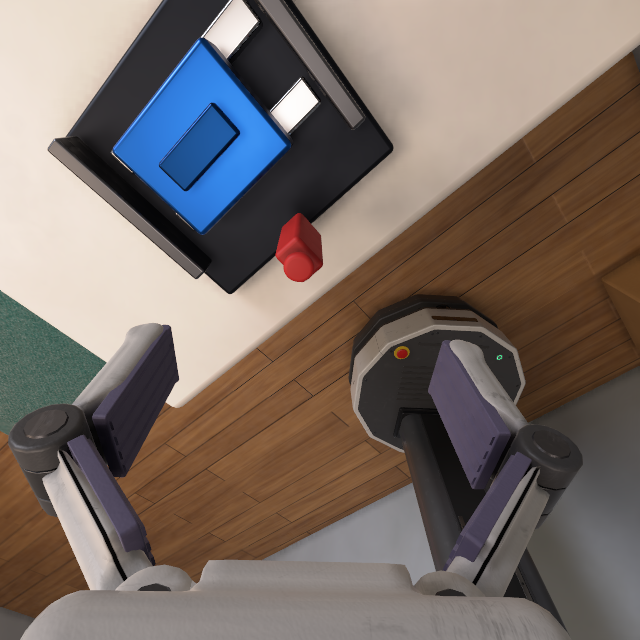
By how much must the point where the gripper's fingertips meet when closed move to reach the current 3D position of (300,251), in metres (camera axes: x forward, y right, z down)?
(0.151, -0.011, -0.069)

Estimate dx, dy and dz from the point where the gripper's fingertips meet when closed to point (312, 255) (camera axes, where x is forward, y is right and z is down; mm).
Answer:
(154, -1, -66)

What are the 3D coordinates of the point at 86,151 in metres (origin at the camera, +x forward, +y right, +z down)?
(0.347, -0.224, -0.162)

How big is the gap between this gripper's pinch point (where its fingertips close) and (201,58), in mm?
265

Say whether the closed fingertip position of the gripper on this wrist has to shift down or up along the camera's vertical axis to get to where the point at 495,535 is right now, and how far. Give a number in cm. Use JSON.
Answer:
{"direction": "down", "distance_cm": 2.8}

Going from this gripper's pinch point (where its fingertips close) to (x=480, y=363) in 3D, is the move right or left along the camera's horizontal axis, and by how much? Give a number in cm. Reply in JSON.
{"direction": "right", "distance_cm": 5.8}

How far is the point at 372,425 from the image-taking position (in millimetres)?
1258

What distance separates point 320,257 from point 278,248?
3.5 cm

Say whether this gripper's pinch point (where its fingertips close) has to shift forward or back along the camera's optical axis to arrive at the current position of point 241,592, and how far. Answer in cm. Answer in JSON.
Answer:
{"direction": "back", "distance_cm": 8.6}

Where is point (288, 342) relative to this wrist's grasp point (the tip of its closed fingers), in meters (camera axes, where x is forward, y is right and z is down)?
(1.249, -0.116, 0.072)

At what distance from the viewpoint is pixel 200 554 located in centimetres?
212.9

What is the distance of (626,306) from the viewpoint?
1220 mm

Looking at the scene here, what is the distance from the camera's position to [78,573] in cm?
221.9

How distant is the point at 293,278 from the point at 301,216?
0.09 metres

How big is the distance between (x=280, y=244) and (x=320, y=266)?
0.128 ft

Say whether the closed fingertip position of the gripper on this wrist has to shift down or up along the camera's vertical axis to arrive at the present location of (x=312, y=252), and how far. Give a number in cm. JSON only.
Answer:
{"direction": "up", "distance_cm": 6.8}

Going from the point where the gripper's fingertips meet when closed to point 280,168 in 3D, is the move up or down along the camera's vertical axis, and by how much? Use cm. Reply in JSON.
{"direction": "up", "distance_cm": 16.9}

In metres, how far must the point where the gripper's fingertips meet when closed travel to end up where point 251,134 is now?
0.24

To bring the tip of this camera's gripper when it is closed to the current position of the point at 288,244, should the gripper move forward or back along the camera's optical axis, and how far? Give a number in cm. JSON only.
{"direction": "forward", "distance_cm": 15.0}

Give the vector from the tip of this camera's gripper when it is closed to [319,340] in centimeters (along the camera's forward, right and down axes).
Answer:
(124.7, 0.3, 6.4)
